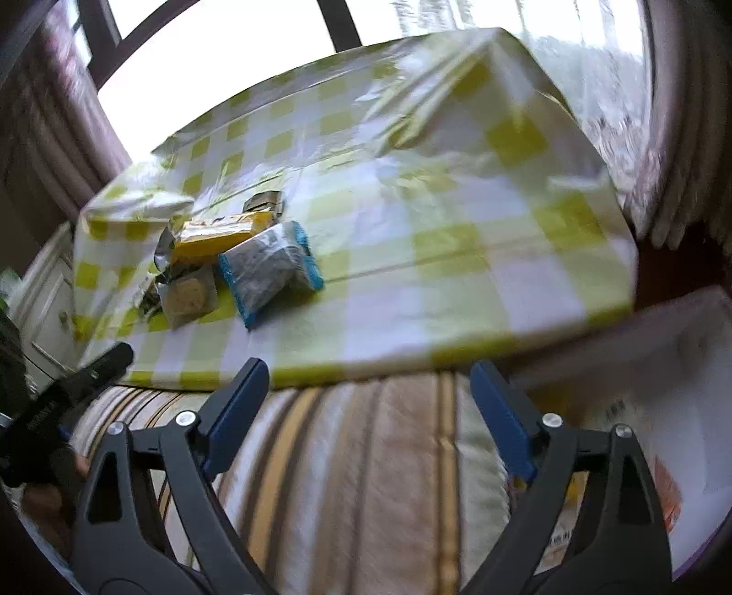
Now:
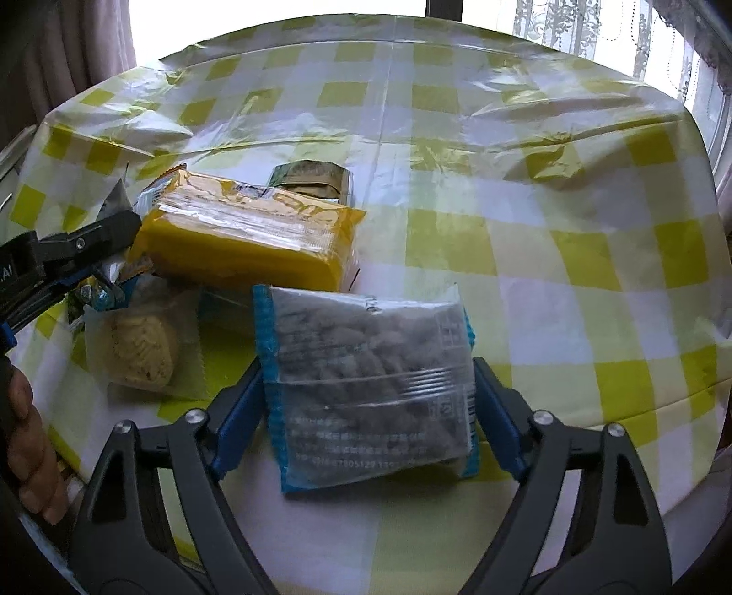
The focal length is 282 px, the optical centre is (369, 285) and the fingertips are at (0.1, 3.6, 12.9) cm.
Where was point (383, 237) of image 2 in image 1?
[296, 217]
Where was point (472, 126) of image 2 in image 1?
[359, 131]
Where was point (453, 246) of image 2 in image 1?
[332, 206]
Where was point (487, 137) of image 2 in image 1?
[367, 134]
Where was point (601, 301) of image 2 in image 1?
[430, 201]
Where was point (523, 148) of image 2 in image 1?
[387, 132]
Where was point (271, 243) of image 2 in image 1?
[230, 233]
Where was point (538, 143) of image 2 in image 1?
[396, 123]
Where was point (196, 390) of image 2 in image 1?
[213, 305]
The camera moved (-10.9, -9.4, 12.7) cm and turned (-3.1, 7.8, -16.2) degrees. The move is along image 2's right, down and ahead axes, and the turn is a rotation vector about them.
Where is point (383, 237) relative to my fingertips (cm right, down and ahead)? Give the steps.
In image 1: (296, 217)
Lens distortion: small
Without the rotation = (296, 217) rotated by (3.1, -7.8, 16.2) degrees = (278, 173)
Shift in x = 278 - 383 = -105 px
Pixels from centre = 278 - 369 = -91 px
Depth = (focal length * move right - pixels from centre * move ahead) / shift = (282 * (-10.9) - (-91) * 12.7) / (-105) = (-3073.8 - (-1155.7)) / (-105) = -1918.1 / (-105) = 18.3 cm
Right of the camera = (x - centre x) * depth / focal length = (383 - 369) * 18.3 / 282 = 0.9 cm
Down from the camera = (y - centre y) * depth / focal length = (237 - 285) * 18.3 / 282 = -3.1 cm
Offset = (right, down, depth) - fingertips = (0.9, -3.1, 18.3) - (0.1, 3.6, 12.9) = (0.8, -6.7, 5.4) cm
If I closed now, would that point be between the fingertips? no
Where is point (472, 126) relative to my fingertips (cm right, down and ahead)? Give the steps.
In image 1: (359, 131)
Lens distortion: too large to triangulate
Estimated depth ~ 25.7 cm
Right of the camera ~ 11.2 cm
Down from the camera ~ -17.4 cm
Offset = (right, down, depth) - fingertips = (11.2, -17.4, 25.7) - (0.1, 3.6, 12.9) = (11.1, -21.0, 12.8) cm
If I closed now, would that point be between the fingertips? no
